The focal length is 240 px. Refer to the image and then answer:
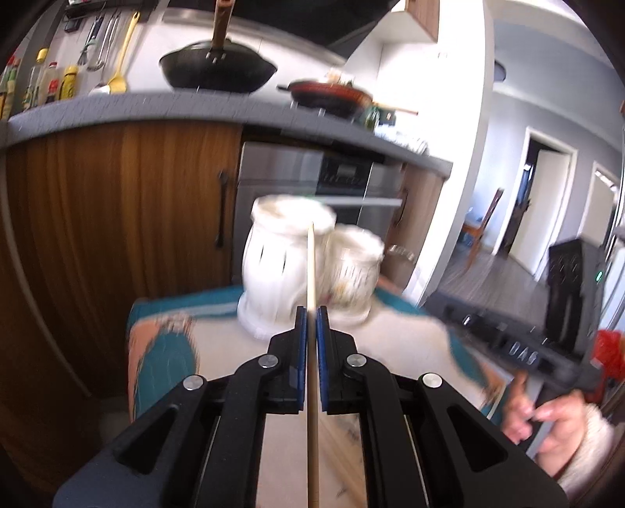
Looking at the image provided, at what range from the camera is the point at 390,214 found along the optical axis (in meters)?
0.823

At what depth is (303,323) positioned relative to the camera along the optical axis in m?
0.107

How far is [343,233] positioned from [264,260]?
0.455 feet

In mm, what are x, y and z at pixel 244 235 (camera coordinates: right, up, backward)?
(-137, 44, -495)

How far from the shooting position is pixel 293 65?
2.779 ft

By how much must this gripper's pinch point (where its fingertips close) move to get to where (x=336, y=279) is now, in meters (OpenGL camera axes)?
(0.031, 0.009, -0.137)

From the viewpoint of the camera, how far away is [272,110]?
368mm

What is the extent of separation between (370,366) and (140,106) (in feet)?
1.305

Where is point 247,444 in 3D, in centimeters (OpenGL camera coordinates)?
(-1.5, -4.5, -4.3)

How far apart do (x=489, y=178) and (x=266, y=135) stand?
3.514m

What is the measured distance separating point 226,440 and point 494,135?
3.933m

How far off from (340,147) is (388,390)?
73.1 centimetres

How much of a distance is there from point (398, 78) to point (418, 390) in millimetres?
1539

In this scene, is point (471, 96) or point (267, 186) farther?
point (471, 96)

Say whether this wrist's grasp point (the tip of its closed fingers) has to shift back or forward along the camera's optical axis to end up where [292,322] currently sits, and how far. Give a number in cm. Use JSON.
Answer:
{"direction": "forward", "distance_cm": 13.3}

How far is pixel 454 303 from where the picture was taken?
0.546 ft

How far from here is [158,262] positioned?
1.280ft

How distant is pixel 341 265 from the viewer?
268mm

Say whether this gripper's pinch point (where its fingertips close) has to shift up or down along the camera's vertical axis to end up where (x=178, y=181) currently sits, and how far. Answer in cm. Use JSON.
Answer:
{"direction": "up", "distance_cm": 16.3}

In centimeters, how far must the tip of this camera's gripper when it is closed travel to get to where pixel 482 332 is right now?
12.6

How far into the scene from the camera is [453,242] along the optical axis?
1193 mm

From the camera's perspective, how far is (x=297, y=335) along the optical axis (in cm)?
9.5

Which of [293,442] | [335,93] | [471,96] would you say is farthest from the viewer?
[471,96]

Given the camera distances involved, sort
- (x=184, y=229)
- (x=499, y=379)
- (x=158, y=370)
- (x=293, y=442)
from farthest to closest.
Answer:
1. (x=184, y=229)
2. (x=499, y=379)
3. (x=158, y=370)
4. (x=293, y=442)

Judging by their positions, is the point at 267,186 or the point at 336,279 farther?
the point at 267,186

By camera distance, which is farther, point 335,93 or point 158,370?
point 335,93

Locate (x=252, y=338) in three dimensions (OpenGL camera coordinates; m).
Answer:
(-0.069, -0.099, -0.273)
